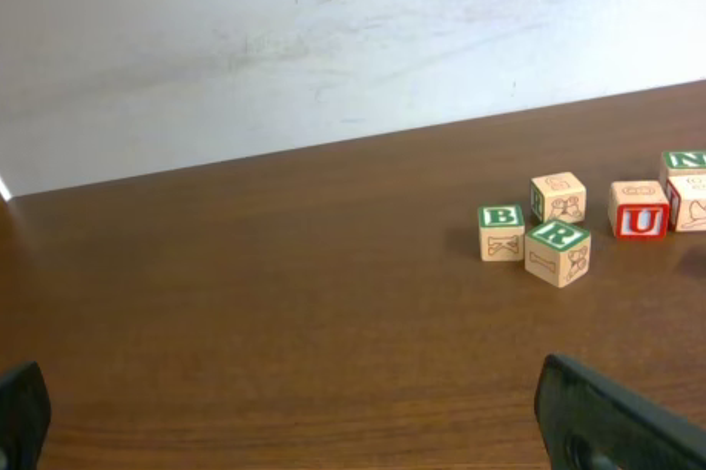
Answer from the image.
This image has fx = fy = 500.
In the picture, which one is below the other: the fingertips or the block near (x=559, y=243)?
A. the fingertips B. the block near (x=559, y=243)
A
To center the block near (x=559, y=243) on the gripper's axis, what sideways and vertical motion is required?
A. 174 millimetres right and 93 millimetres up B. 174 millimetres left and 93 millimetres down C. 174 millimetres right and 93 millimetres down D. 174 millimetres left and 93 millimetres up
C
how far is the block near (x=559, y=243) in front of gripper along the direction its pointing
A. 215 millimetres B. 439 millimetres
A
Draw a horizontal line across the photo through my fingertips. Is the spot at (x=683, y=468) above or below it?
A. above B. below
B
